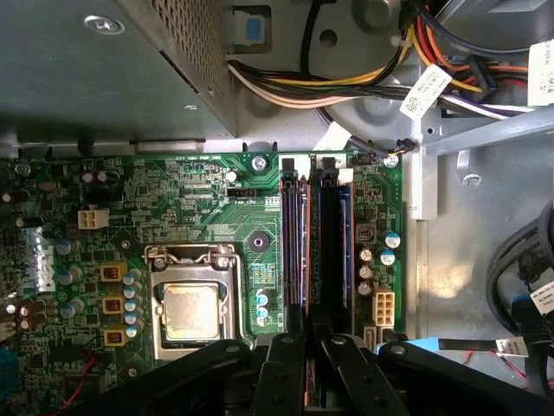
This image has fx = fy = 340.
A grasp on the square silver processor at (191, 316) requires a jaw opening of about thirty millimetres.
The camera's distance to the motherboard at (139, 260) comes out to one hundred ninety-two millimetres.
